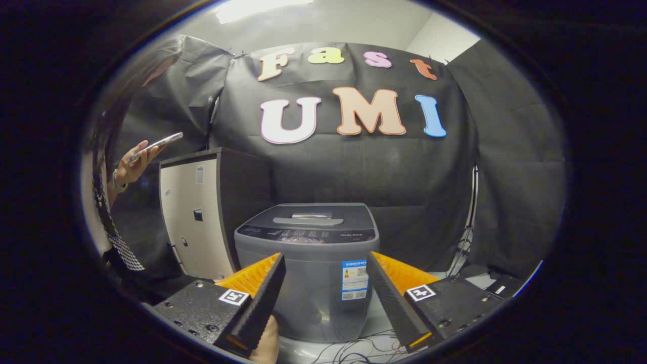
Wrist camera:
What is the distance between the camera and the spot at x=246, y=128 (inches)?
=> roughly 27.4 in
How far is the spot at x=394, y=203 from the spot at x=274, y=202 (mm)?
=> roughly 533 mm
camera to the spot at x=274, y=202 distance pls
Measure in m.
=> roughly 0.700 m
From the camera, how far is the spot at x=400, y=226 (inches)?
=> roughly 27.5 in
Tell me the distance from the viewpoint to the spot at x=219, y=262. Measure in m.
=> roughly 0.354 m
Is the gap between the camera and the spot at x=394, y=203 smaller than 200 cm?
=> yes
